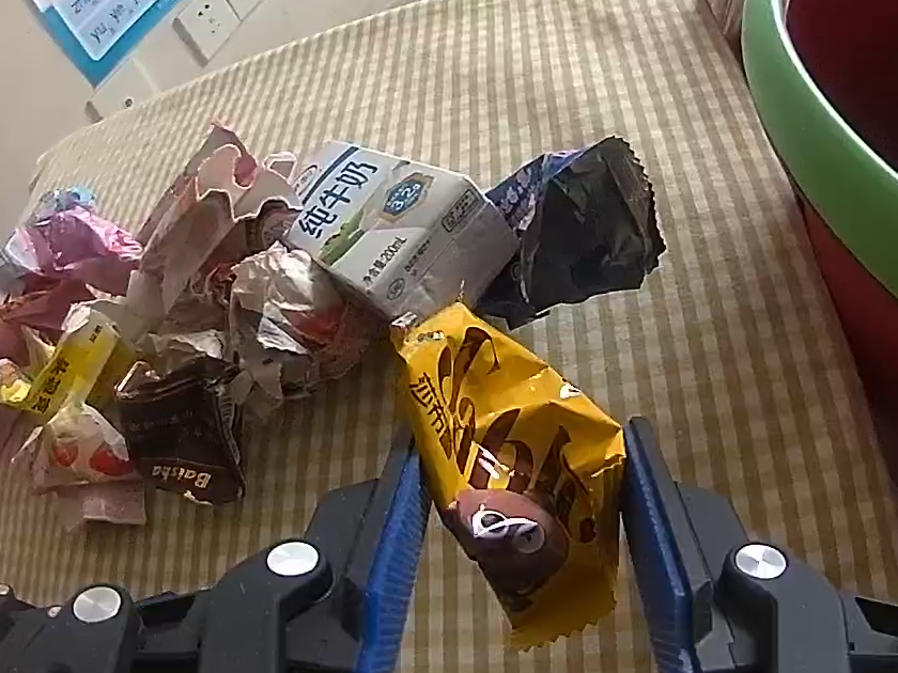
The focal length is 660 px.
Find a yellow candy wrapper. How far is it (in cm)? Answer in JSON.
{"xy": [523, 460], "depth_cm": 11.6}
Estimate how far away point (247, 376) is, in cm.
22.3
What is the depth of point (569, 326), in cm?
25.1
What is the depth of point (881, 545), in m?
0.173
